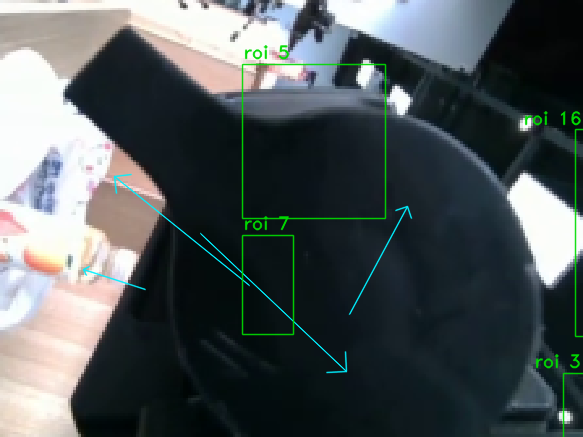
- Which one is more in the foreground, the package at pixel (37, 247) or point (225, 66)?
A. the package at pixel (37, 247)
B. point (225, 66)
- A
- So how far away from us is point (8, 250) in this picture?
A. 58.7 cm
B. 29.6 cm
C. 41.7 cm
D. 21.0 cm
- C
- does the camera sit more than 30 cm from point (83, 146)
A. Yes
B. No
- A
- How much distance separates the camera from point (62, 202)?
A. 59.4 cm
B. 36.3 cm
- A
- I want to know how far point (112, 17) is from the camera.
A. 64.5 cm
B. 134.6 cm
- A
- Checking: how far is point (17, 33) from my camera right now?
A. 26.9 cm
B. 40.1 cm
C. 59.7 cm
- B
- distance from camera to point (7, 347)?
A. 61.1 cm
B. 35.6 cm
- A
